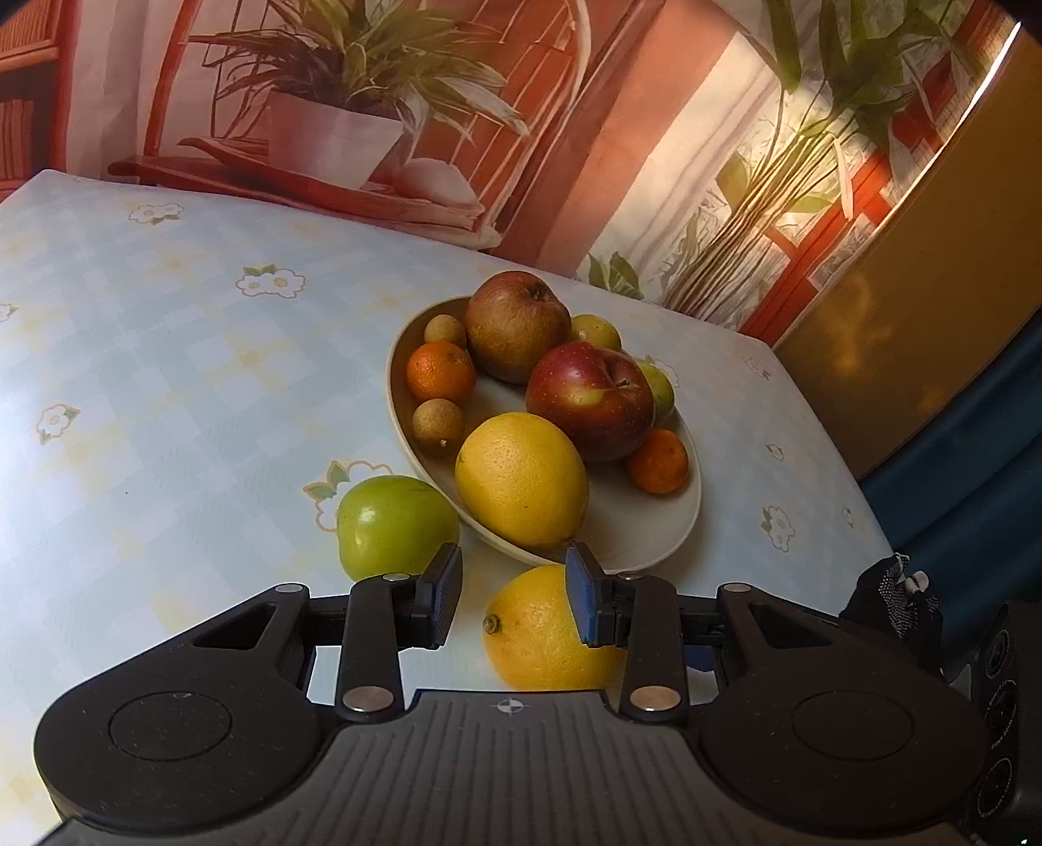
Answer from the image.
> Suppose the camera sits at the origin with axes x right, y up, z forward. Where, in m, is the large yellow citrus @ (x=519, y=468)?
(0.004, -0.011, 0.196)
